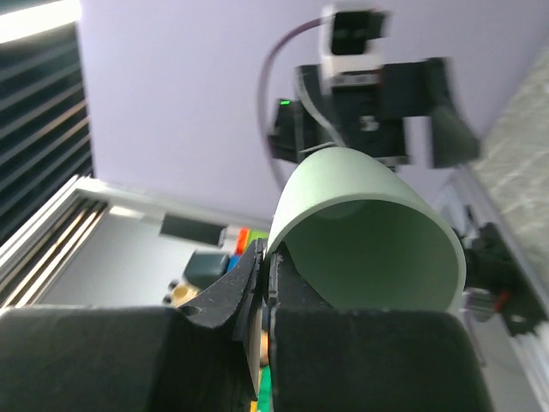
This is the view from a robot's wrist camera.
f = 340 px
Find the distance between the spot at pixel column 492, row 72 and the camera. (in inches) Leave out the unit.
24.8

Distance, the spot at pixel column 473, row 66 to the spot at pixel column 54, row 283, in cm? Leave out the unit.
325.9

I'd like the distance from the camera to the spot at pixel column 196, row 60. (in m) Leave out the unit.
0.669

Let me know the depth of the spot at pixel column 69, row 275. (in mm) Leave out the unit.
2867

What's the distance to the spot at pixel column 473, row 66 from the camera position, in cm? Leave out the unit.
62.8

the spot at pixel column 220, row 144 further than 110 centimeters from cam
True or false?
false

